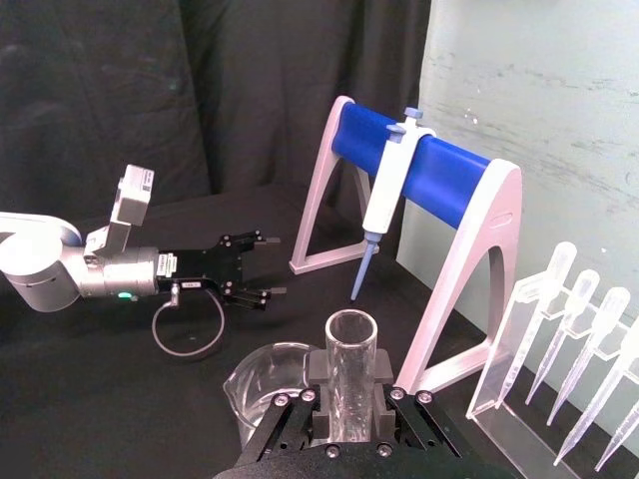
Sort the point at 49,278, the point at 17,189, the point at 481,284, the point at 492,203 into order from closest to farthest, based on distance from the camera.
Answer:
the point at 492,203 → the point at 49,278 → the point at 17,189 → the point at 481,284

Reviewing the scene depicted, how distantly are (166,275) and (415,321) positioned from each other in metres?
0.340

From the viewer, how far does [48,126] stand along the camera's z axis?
2.240 feet

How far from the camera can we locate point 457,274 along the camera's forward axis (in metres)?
0.363

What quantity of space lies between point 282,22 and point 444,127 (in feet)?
1.330

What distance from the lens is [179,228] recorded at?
2.495 feet

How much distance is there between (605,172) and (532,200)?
13.1 centimetres

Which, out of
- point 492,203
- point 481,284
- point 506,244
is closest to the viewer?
point 492,203

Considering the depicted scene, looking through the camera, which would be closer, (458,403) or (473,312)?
(458,403)

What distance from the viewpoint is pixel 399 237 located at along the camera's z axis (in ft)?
3.638

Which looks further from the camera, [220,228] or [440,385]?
[220,228]

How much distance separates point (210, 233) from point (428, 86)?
1.892 feet

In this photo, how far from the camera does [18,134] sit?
67.0 centimetres

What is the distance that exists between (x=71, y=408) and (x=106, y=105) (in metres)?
0.518

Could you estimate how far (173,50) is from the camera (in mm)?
695

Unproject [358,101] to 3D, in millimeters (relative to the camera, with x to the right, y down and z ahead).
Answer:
(88, -307, 864)

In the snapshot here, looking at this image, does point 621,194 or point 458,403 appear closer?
point 458,403

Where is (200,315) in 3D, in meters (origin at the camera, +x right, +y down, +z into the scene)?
(-0.166, 0.106, 0.550)

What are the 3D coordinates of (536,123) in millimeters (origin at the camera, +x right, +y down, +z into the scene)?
(385, -208, 690)

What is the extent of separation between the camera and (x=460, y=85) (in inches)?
31.75

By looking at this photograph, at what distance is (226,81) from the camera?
0.779 metres

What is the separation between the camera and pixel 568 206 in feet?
2.215

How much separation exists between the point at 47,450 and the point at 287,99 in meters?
0.710
